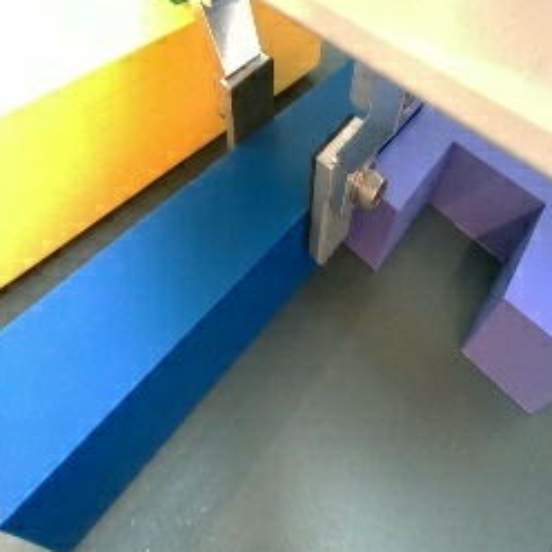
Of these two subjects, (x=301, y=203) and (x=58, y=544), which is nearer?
(x=58, y=544)

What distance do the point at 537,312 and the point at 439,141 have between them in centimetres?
7.2

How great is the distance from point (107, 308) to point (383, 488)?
0.100 meters

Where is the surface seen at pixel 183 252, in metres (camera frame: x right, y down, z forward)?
(-0.029, -0.006, 0.109)

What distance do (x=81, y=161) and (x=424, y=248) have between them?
0.517 ft

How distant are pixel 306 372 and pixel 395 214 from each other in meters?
0.060

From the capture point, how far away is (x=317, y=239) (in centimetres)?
12.6

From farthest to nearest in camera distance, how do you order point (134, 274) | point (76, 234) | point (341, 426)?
point (76, 234) > point (341, 426) > point (134, 274)

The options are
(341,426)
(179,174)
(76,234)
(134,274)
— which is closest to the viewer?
(134,274)

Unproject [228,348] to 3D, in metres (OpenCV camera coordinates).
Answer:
(-0.017, 0.019, 0.123)

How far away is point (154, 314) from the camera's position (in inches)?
3.84

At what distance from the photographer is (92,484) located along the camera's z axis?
0.092 m

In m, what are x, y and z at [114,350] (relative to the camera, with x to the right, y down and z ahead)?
(-0.043, 0.015, 0.092)

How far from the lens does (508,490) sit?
0.123 meters

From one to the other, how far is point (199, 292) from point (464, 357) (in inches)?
4.42

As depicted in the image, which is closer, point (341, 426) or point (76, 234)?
point (341, 426)

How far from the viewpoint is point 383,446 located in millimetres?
126

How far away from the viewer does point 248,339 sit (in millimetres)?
135

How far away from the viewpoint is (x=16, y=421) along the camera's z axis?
81 mm

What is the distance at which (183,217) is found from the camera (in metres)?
0.117

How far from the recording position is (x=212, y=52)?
122 mm

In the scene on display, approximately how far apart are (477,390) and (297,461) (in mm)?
77

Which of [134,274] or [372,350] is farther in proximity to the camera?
[372,350]
